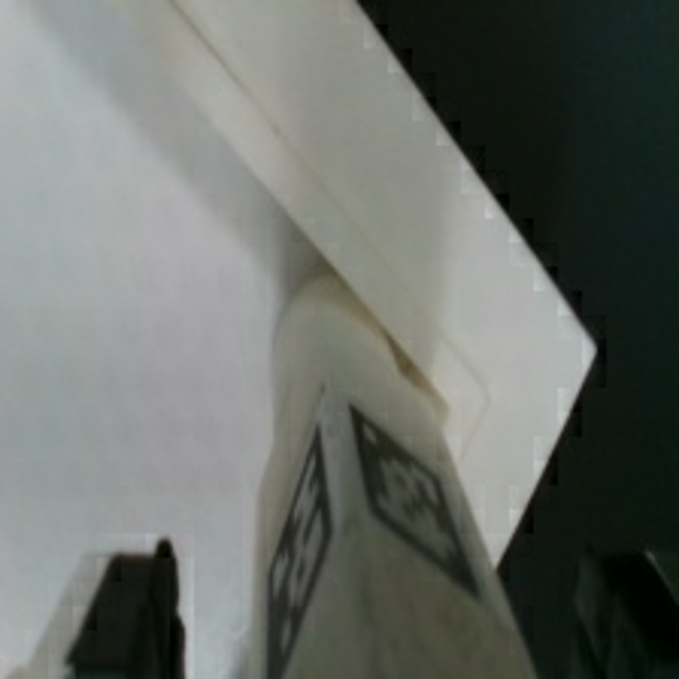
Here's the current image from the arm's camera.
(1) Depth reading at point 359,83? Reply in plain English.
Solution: Point 359,83 lies at roughly 9.7 cm from the camera.
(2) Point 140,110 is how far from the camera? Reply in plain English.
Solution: The image puts point 140,110 at a depth of 11.8 cm.
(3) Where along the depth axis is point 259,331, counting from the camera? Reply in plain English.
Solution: From the lens, point 259,331 is about 13.4 cm away.
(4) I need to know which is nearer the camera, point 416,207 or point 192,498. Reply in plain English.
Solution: Between point 416,207 and point 192,498, the one closer to the camera is point 416,207.
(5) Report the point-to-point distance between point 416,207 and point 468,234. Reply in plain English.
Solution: Point 416,207 and point 468,234 sit about 1.3 cm from each other.
